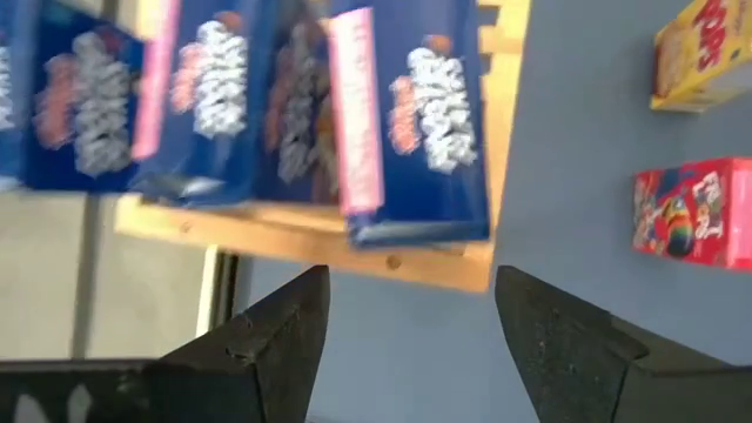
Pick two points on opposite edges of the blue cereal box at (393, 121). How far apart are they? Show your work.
Physical size ≈ 3.9 cm
Endpoints: (336, 125), (482, 116)
Size in the image = √((482 - 336)² + (125 - 116)²) = 146 px
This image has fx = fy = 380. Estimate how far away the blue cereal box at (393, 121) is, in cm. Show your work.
Distance = focal length · physical size / size in the image = 380 · 3.9 / 146 = 10.2 cm
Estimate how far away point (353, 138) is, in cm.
10.0
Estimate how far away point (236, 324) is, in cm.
7.0
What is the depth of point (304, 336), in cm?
8.2
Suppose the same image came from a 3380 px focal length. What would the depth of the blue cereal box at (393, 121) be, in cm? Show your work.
Distance = focal length · physical size / size in the image = 3380 · 3.9 / 146 = 90.3 cm
